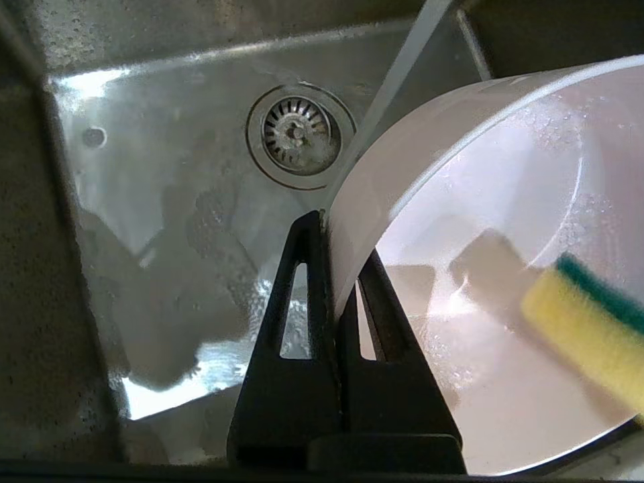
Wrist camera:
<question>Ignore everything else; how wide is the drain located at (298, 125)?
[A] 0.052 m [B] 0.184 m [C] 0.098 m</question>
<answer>C</answer>
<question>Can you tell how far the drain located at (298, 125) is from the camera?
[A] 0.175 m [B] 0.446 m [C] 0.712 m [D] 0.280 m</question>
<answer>B</answer>
